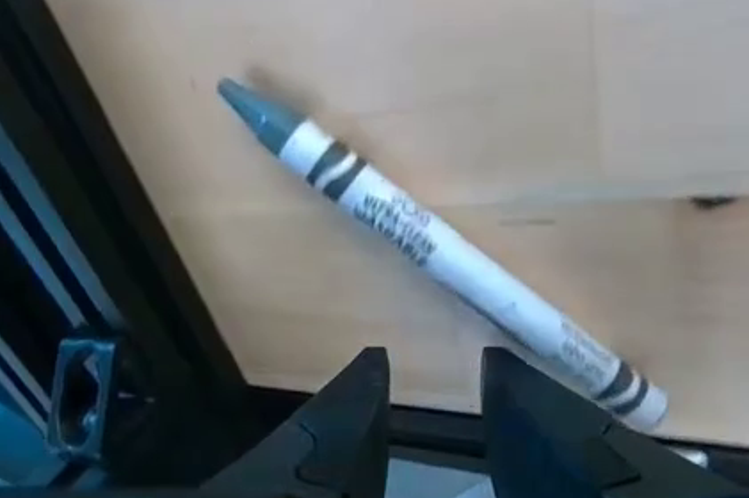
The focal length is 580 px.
Q1. How long is the single grey crayon please (mm)?
A1. 100

Q2. Is the black frame rail or is the single grey crayon the farther one from the camera?
A2. black frame rail

Q3. what is distance between the black frame rail at (82, 219) and the single grey crayon at (436, 249)
Use mm.
A3. 78

